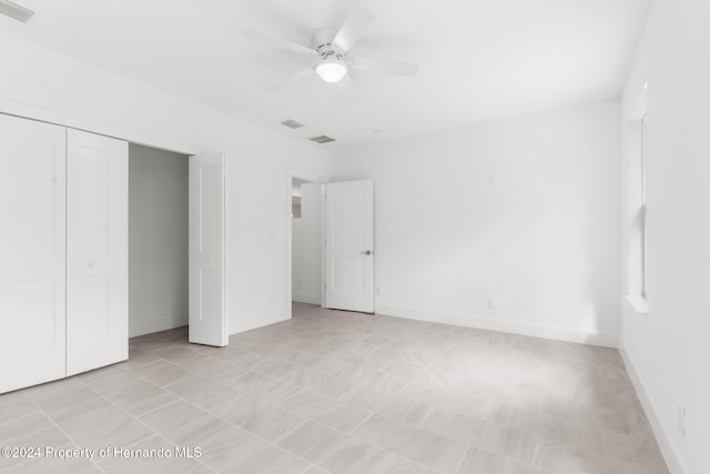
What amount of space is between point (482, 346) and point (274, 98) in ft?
12.1

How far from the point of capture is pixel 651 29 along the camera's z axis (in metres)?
2.33

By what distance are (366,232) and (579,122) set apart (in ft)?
10.5

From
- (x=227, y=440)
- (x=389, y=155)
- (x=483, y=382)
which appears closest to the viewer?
(x=227, y=440)

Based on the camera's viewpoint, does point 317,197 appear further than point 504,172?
Yes

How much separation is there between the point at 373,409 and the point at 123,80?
3787 mm

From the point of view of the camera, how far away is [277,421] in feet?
7.66

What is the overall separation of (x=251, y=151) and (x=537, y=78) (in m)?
3.50

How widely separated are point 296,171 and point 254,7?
317 cm

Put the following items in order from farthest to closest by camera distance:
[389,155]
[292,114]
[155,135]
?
1. [389,155]
2. [292,114]
3. [155,135]

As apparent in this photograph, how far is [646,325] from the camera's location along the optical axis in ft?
8.38

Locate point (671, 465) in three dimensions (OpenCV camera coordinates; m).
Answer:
(1.64, 1.19, 1.79)

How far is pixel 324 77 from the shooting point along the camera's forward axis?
2793mm

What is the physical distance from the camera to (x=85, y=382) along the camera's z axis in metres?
2.96

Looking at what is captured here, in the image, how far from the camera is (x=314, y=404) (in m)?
2.58

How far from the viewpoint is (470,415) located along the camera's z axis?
2424 mm

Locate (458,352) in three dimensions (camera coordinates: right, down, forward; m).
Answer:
(1.13, 1.26, 3.77)

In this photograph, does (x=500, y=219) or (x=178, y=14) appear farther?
(x=500, y=219)

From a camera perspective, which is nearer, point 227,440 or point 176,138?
point 227,440

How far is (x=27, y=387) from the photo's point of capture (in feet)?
9.23

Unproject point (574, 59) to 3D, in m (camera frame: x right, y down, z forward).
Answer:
(1.90, -1.54, 3.00)

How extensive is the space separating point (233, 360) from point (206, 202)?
5.84 ft

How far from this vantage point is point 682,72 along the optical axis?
171cm
